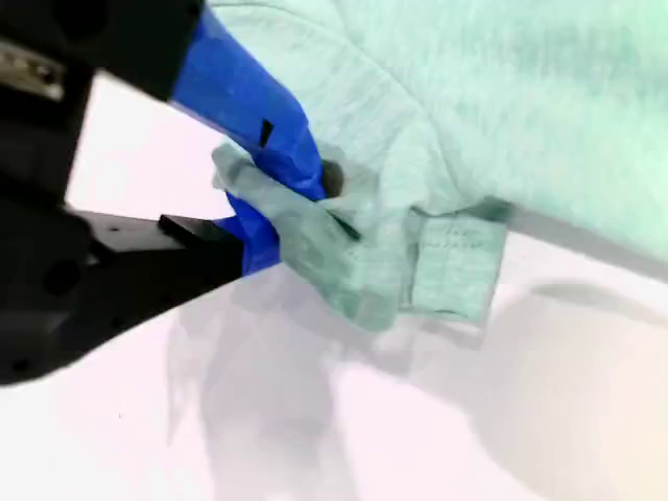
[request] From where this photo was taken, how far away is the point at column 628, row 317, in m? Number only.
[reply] 0.073
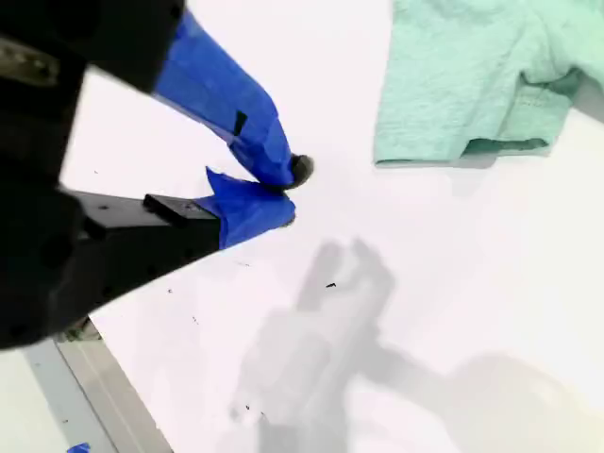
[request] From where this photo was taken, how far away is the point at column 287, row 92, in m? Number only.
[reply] 0.202
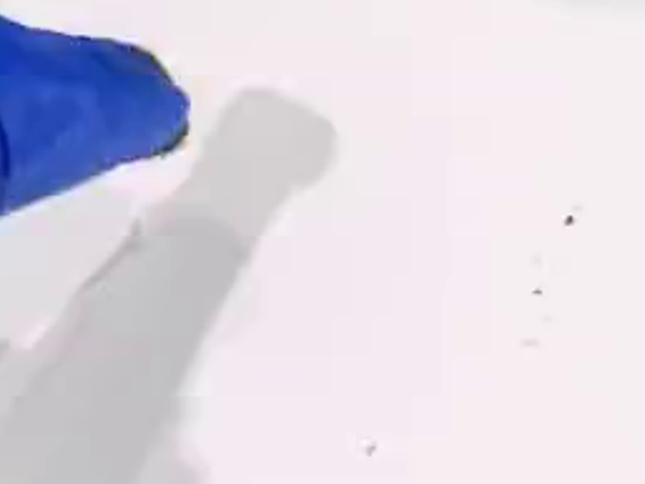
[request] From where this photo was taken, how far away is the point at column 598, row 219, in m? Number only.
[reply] 0.118
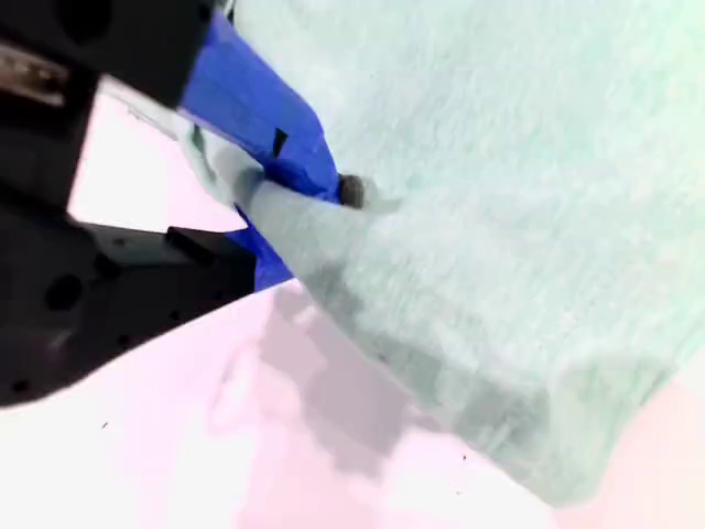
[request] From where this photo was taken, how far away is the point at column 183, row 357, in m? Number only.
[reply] 0.181
